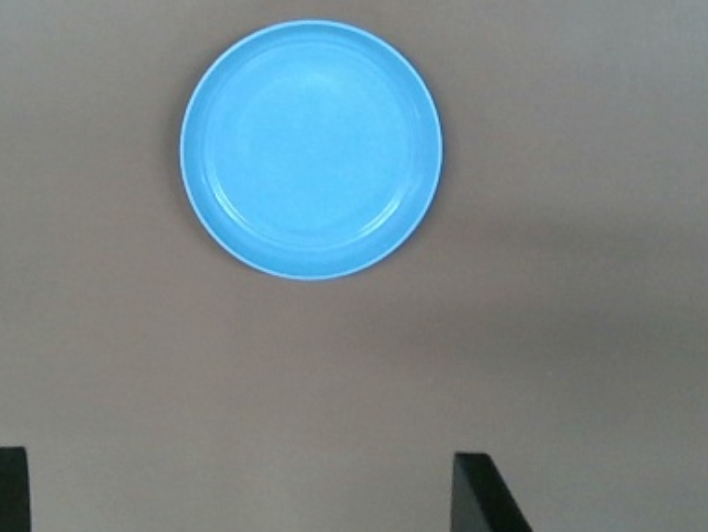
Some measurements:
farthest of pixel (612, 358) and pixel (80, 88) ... Pixel (612, 358).
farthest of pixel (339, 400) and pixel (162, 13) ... Pixel (339, 400).
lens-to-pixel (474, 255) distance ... 0.596 metres.
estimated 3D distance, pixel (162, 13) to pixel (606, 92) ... 0.347 metres.
